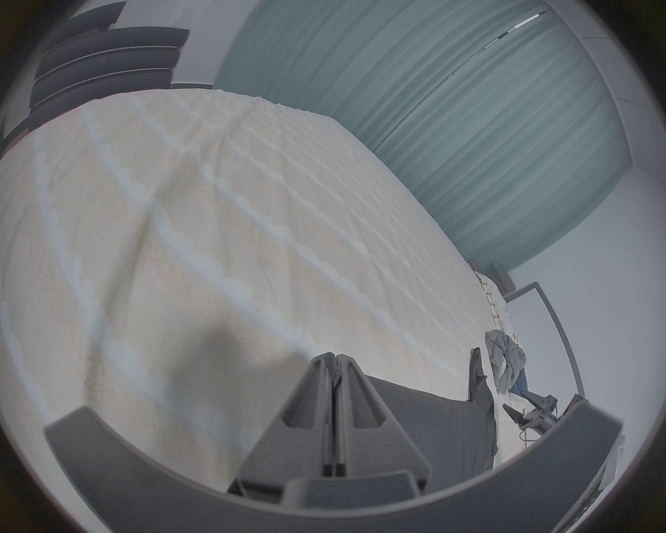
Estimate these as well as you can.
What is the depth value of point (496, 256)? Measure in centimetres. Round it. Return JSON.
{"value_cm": 138}
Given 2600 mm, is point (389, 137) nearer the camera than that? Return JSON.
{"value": true}
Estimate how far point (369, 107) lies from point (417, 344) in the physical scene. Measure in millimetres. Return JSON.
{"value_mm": 1449}
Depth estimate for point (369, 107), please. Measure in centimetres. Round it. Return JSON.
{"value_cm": 98}
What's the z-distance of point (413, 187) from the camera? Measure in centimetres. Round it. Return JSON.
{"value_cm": 123}
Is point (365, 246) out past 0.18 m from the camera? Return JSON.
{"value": true}
